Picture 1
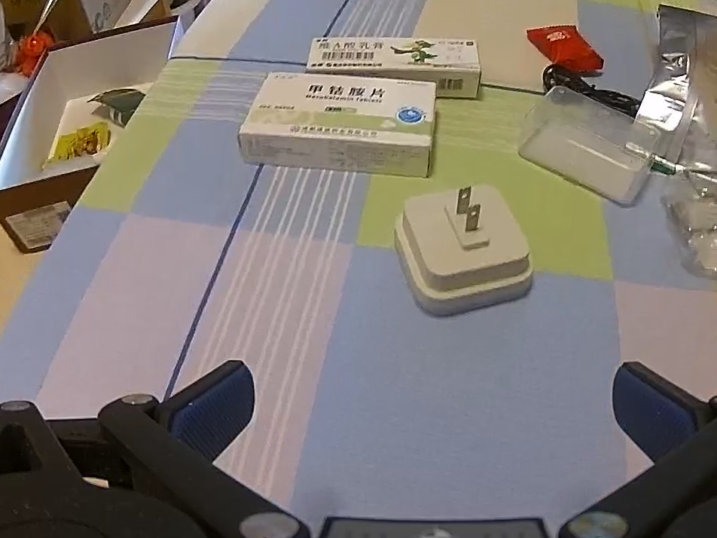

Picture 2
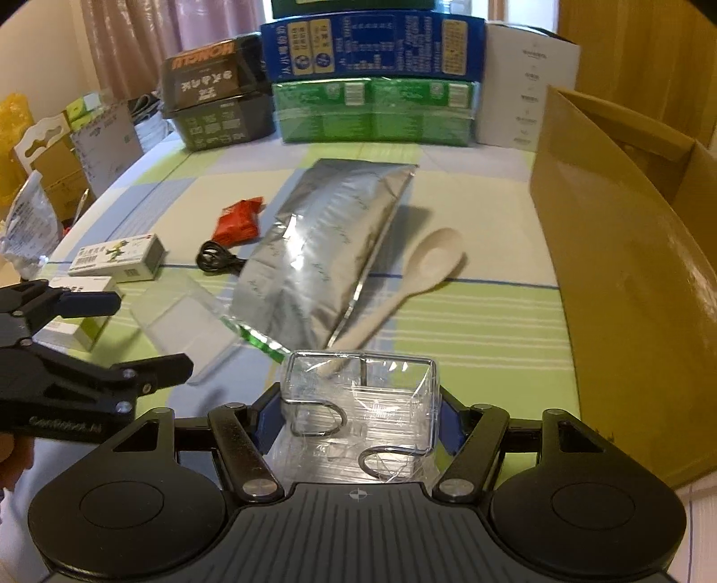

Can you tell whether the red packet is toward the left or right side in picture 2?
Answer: left
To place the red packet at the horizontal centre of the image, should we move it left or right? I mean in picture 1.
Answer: left
